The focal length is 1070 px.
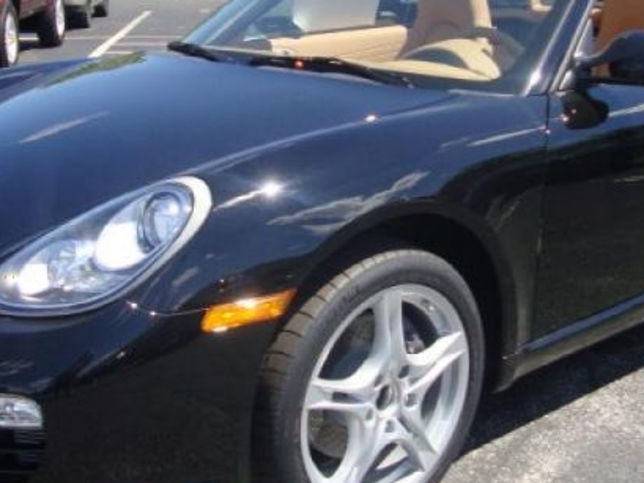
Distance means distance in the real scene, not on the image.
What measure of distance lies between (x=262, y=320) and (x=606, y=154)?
1269 millimetres

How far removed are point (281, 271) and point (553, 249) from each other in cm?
95

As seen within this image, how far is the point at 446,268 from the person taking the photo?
2594 millimetres

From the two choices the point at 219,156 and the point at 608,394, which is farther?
the point at 608,394

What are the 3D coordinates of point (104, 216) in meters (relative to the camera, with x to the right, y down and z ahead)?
(-0.47, -0.05, 2.29)

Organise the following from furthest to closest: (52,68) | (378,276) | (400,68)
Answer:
(52,68)
(400,68)
(378,276)

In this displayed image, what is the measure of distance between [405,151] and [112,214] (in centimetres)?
71

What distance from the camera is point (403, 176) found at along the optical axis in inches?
97.8

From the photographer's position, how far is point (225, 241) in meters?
2.21

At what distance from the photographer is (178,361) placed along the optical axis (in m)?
2.12

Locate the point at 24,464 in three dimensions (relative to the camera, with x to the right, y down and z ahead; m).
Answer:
(-0.58, 0.44, 2.11)

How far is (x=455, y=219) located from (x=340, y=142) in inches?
13.6

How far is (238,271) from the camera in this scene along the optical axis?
218 centimetres

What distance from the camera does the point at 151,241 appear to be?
2.22 meters

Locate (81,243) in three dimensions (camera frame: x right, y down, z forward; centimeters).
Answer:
(-51, 0, 224)

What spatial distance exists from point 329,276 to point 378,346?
0.26 metres

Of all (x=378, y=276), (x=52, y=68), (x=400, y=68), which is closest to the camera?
(x=378, y=276)

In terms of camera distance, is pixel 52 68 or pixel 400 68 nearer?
pixel 400 68

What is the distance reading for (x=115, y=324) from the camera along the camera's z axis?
2.09m

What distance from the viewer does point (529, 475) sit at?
2.87m

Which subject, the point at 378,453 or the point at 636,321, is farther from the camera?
the point at 636,321

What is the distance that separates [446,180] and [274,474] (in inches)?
31.5

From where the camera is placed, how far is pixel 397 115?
105 inches
